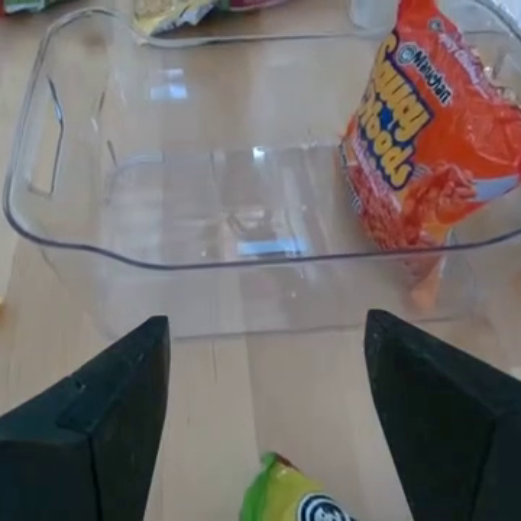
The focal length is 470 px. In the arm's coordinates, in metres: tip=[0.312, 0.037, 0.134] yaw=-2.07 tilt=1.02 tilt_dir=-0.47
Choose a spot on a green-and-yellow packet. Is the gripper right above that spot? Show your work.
Green-and-yellow packet: pixel (294, 495)
Where the gripper would land: (256, 472)
Error right in the picture ≈ 0.012 m
Error up in the picture ≈ -0.018 m
Picture right, in the arm's axes = (cos(yaw), sin(yaw)) = (cos(-2.07), sin(-2.07)) = (-0.479, -0.878)
Picture up, in the arm's axes = (-sin(yaw), cos(yaw)) = (0.878, -0.479)
Move = error right × picture right + error up × picture up = 0.012 × (-0.479, -0.878) + (-0.018) × (0.878, -0.479) = (-0.022, -0.002) m
Goal = tip + move = (0.312, 0.037) + (-0.022, -0.002) = (0.290, 0.035) m
Distance to move = √((-0.022)² + (-0.002)²) = 0.022 m
Lined up (within 0.02 m)? 0.022 ≥ 0.02, so no
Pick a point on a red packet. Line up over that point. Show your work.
Red packet: pixel (437, 129)
Where the gripper would land: (256, 472)
Error right in the picture ≈ 0.097 m
Error up in the picture ≈ 0.143 m
Picture right, in the arm's axes = (cos(yaw), sin(yaw)) = (cos(-2.07), sin(-2.07)) = (-0.479, -0.878)
Picture up, in the arm's axes = (-sin(yaw), cos(yaw)) = (0.878, -0.479)
Move = error right × picture right + error up × picture up = 0.097 × (-0.479, -0.878) + 0.143 × (0.878, -0.479) = (0.079, -0.154) m
Goal = tip + move = (0.312, 0.037) + (0.079, -0.154) = (0.391, -0.117) m
Distance to move = √(0.079² + (-0.154)²) = 0.173 m
Lined up already (within 0.02 m)? 0.173 ≥ 0.02, so no
